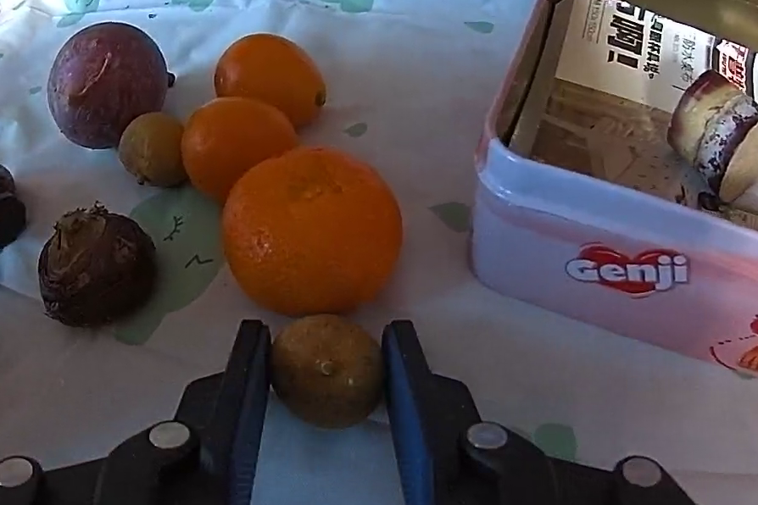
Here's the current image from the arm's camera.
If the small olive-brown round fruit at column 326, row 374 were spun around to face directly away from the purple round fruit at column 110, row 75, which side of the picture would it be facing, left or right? right
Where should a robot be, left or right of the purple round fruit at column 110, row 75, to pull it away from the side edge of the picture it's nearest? right
